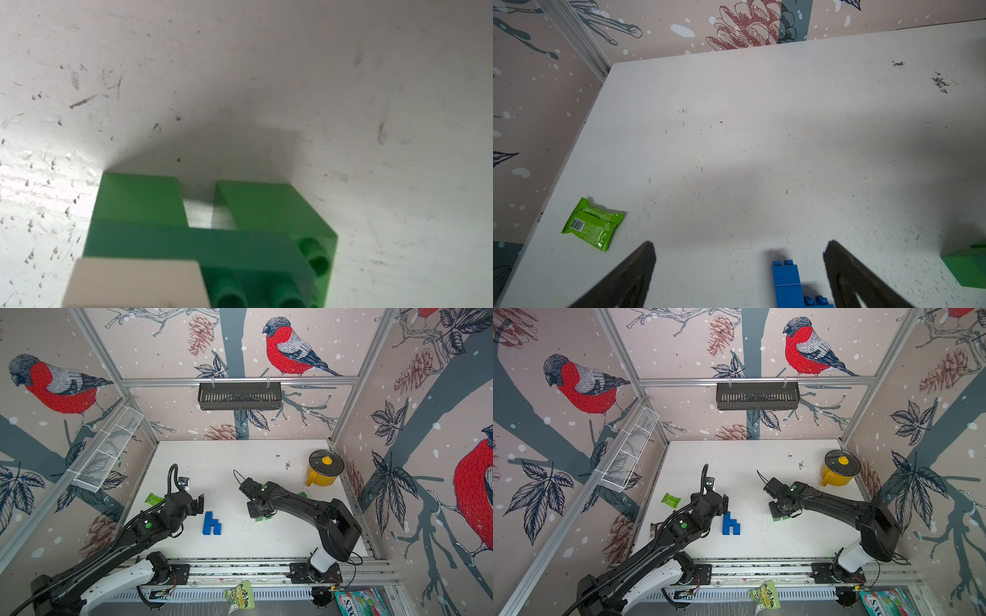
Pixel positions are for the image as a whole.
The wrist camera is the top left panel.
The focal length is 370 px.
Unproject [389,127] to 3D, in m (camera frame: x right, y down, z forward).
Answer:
(0.053, -0.011, 0.171)

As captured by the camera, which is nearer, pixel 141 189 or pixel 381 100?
pixel 141 189

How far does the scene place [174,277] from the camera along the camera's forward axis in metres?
0.085

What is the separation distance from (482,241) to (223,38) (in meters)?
0.141

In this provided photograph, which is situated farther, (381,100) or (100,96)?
(381,100)

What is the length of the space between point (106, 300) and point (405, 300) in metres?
0.160

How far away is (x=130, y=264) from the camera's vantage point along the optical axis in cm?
8.6

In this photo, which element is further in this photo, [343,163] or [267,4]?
[343,163]

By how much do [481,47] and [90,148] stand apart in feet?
0.508

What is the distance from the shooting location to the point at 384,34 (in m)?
0.158

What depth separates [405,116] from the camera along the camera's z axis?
171 millimetres

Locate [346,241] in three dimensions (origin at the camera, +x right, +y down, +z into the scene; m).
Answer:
(0.039, 0.035, 0.183)

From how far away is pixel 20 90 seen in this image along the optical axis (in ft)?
0.404

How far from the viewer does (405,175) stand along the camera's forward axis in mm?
179

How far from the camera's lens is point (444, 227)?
19.2 centimetres

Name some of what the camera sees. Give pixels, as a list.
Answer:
- green lego assembly (208, 243)

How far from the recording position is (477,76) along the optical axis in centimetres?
17.4

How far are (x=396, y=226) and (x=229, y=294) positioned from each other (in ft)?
0.337
